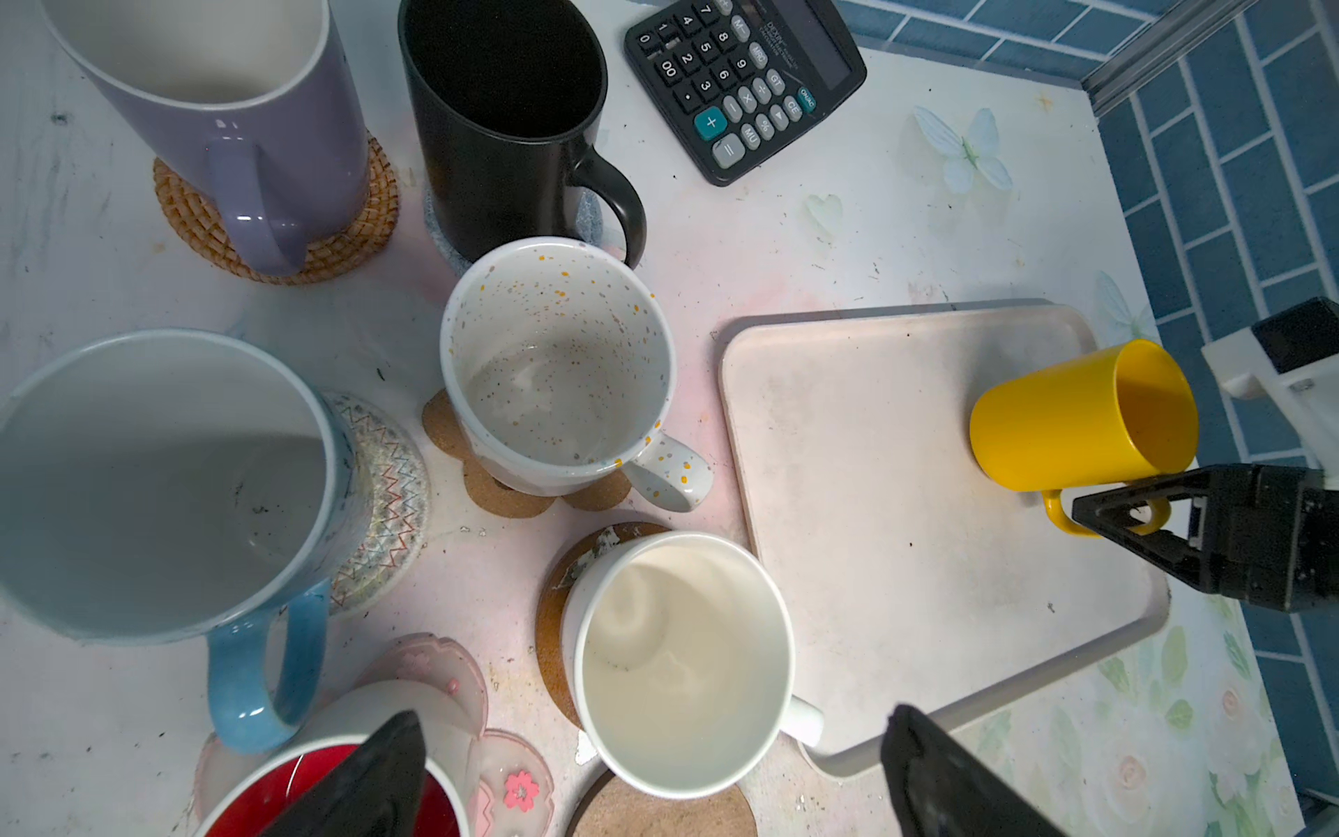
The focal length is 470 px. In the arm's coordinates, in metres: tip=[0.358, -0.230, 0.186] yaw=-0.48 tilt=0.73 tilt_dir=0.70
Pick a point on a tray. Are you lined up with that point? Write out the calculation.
Tray: pixel (870, 434)
Going straight down, the gripper lands at: (584, 662)
Offset right in the image ~ 0.231 m
Offset up in the image ~ 0.112 m
Image right, in the arm's axes = (cos(yaw), sin(yaw)) = (cos(-0.48), sin(-0.48)) = (0.887, -0.462)
Image up, in the arm's axes = (-sin(yaw), cos(yaw)) = (0.462, 0.887)
Move = offset right * image right + offset up * image up = 0.231 * (0.887, -0.462) + 0.112 * (0.462, 0.887) = (0.257, -0.007) m
Target = tip + move = (0.358, -0.230) + (0.257, -0.007) = (0.615, -0.237) m
Distance to move = sqrt(0.257**2 + (-0.007)**2) = 0.257 m
Lined up (within 0.02 m)? 0.257 >= 0.02, so no
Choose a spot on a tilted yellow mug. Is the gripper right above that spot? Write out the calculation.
Tilted yellow mug: pixel (1073, 420)
Going straight down, the gripper lands at: (584, 662)
Offset right in the image ~ 0.318 m
Offset up in the image ~ 0.109 m
Image right, in the arm's axes = (cos(yaw), sin(yaw)) = (cos(-0.48), sin(-0.48)) = (0.887, -0.462)
Image up, in the arm's axes = (-sin(yaw), cos(yaw)) = (0.462, 0.887)
Move = offset right * image right + offset up * image up = 0.318 * (0.887, -0.462) + 0.109 * (0.462, 0.887) = (0.332, -0.050) m
Target = tip + move = (0.358, -0.230) + (0.332, -0.050) = (0.690, -0.280) m
Distance to move = sqrt(0.332**2 + (-0.050)**2) = 0.336 m
Lined up (within 0.02 m)? 0.336 >= 0.02, so no
